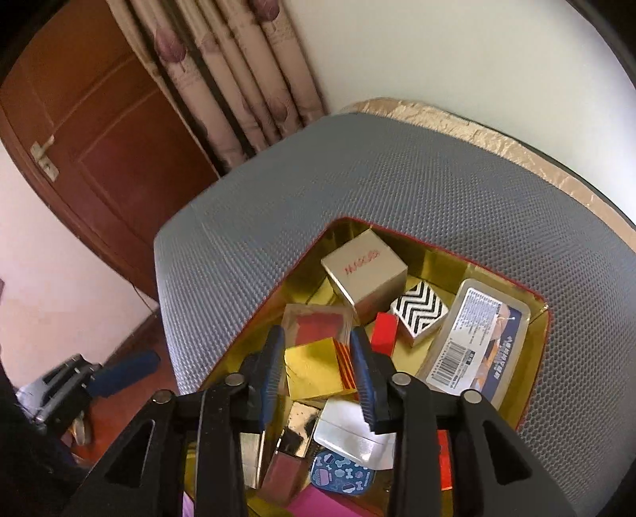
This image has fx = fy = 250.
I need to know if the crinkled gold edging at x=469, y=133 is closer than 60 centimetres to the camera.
yep
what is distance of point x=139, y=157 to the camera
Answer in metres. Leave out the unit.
0.547
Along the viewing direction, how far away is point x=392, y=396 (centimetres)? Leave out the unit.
7.1
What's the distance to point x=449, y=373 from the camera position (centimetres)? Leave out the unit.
11.2
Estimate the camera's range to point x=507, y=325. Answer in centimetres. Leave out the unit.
11.3
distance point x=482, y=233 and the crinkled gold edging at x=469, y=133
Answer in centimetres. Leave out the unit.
20.0
